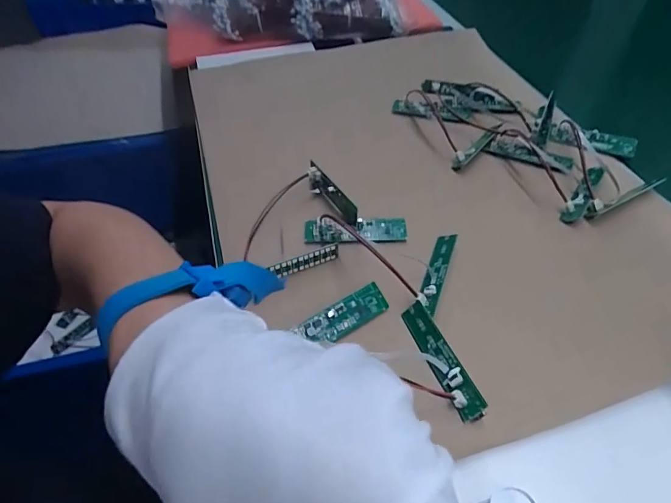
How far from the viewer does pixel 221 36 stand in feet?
1.90

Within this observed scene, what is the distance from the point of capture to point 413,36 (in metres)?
0.61

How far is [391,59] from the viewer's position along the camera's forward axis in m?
0.64

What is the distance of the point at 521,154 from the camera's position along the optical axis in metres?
0.42

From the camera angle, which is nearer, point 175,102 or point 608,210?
point 608,210

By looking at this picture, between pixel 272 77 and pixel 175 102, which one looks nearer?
pixel 272 77

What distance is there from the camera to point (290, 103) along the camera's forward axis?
687 mm

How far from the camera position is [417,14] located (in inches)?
23.73

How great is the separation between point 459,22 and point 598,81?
28.79 inches

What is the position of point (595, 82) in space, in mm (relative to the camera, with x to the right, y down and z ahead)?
(728, -472, 1217)

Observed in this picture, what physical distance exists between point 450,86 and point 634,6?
0.90 meters

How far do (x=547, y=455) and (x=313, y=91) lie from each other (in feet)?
1.84

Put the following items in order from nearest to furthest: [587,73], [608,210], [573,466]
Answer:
[573,466] → [608,210] → [587,73]

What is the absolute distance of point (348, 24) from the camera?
1.992 feet

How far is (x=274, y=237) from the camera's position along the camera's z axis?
392 mm

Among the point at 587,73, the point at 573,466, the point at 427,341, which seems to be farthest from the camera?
the point at 587,73

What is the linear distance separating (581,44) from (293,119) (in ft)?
2.69

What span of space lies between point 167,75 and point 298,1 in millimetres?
377

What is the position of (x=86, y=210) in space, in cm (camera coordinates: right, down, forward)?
(-15.2, -2.5, 26.5)

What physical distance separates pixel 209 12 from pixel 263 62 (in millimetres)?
100

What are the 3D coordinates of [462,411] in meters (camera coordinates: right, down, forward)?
(0.074, 0.093, 0.254)

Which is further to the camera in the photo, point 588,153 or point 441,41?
point 441,41

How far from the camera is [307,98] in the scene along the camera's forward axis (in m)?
0.67
